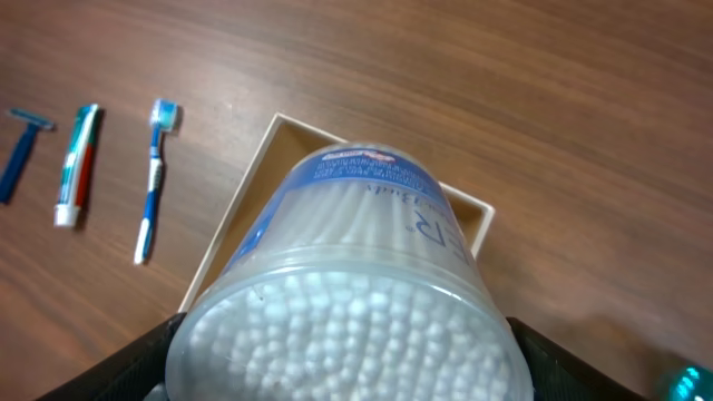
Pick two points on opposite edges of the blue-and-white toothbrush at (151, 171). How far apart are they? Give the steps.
True size ≈ 18.3 cm
Edge pixels: (133, 260), (166, 101)
Apparent size = sqrt((166 - 133)^2 + (260 - 101)^2) = 162 px
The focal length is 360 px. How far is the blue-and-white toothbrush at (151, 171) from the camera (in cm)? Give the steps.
Distance from the camera = focal length * true size / apparent size = 360 * 18.3 / 162 = 40.7 cm
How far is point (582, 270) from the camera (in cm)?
34.8
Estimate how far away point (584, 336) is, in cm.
33.9
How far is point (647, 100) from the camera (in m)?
0.364
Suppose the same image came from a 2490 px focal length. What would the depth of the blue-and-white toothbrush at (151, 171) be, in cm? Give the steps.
Distance from the camera = focal length * true size / apparent size = 2490 * 18.3 / 162 = 281.3 cm
